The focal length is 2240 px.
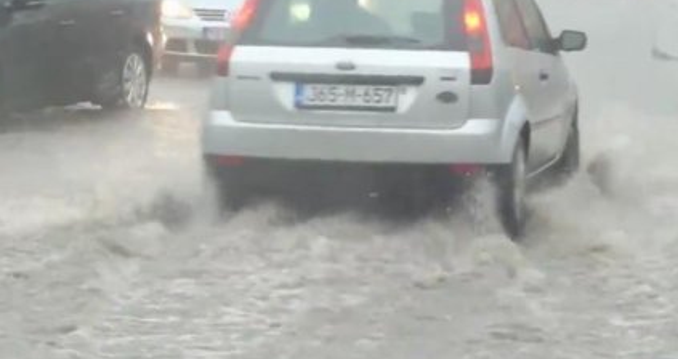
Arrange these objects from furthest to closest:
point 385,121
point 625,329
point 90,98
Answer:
1. point 90,98
2. point 385,121
3. point 625,329

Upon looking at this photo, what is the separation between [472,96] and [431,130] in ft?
0.86

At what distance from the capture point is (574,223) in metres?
12.2

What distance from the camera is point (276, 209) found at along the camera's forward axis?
12168mm

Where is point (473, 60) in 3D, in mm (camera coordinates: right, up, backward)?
(676, 600, -11275)

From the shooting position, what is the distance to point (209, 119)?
11.6 m

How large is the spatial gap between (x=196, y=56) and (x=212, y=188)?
1145 centimetres

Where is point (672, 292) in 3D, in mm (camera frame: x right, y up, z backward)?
(1526, -517, -10307)

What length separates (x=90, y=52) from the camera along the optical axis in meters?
18.2

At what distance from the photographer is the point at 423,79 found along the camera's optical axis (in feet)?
36.8

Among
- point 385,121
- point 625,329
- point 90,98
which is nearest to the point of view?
point 625,329

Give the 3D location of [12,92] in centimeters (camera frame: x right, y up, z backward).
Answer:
(-250, 67, -1710)

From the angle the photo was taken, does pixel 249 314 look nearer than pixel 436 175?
Yes

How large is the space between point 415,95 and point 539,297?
157 cm

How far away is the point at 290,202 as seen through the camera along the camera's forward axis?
12.3 meters

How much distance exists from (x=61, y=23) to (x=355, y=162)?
6810mm

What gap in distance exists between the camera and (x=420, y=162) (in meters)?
11.3

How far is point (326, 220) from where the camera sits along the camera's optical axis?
1194 centimetres

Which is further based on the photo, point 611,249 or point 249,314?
point 611,249

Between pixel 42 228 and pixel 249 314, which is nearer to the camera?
pixel 249 314

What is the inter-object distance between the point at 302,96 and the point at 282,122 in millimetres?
165

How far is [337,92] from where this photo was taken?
37.1 feet

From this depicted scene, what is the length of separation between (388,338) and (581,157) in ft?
22.0
